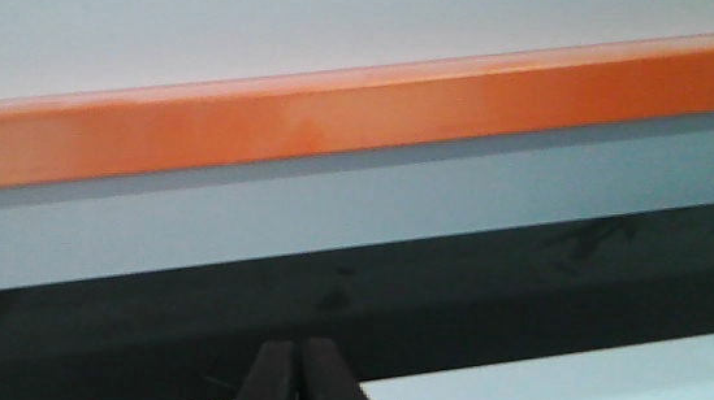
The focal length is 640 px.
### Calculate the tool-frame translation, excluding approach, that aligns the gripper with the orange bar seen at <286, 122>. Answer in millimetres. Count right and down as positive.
[-2, -29]

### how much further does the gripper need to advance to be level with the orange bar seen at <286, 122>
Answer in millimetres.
93

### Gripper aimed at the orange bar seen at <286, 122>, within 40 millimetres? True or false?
True.

